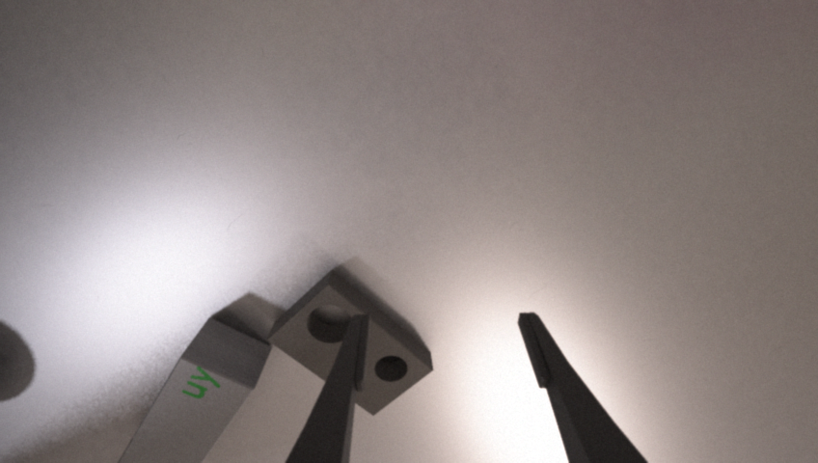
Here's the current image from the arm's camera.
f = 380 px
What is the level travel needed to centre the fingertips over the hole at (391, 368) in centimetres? Around 10 cm.
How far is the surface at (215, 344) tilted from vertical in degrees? Around 0°.
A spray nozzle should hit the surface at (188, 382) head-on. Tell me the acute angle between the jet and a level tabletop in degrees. Around 90°.
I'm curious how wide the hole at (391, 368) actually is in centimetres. Around 2 cm.
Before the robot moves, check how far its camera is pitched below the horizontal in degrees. Around 67°.
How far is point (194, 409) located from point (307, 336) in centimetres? Around 7 cm.
